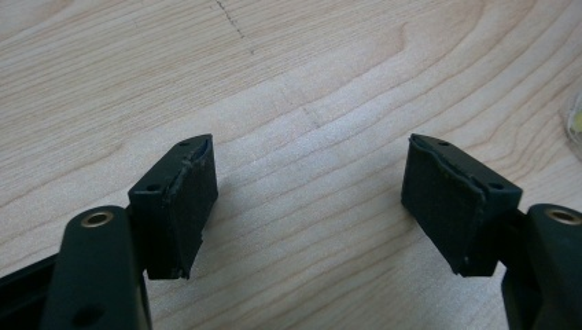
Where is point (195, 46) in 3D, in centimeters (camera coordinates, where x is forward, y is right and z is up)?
(13.4, -4.3, 5.4)

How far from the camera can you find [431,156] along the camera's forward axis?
0.259 ft

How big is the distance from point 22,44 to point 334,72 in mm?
140

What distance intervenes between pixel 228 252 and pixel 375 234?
0.049 m

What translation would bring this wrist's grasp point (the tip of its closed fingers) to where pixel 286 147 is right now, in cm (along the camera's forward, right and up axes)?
(0.5, -0.7, 0.2)

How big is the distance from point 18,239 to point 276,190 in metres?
0.086

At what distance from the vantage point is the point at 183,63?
0.130 metres

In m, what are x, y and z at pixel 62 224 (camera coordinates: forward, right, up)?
(0.099, -0.077, -0.020)

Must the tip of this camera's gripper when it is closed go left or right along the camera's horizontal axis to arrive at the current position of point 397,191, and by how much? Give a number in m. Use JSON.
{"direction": "right", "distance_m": 0.033}

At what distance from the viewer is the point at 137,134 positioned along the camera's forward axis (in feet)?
0.375

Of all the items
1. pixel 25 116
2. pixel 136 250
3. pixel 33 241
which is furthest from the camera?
pixel 25 116

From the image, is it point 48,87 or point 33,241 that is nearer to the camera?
point 33,241

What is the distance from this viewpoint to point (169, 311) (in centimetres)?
8.8

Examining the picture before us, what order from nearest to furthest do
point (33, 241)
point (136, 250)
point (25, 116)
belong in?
point (136, 250), point (33, 241), point (25, 116)

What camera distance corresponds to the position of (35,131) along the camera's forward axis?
0.114 meters

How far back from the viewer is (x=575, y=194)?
0.106 m

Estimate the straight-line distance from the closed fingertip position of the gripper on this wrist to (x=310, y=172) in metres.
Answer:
0.008

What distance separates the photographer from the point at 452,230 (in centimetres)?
7.3

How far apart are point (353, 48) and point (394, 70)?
21 mm

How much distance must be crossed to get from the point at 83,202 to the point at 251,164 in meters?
0.059

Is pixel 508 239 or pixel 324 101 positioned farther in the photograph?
pixel 324 101

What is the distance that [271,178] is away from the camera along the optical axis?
107mm

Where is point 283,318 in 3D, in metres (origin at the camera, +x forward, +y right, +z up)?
(0.088, -0.002, -0.045)

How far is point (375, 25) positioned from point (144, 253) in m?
0.136

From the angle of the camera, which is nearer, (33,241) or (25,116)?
(33,241)

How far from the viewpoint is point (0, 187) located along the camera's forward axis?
0.104 metres

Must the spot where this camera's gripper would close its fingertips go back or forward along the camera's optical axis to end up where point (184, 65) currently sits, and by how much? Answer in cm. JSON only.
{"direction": "forward", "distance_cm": 2.2}
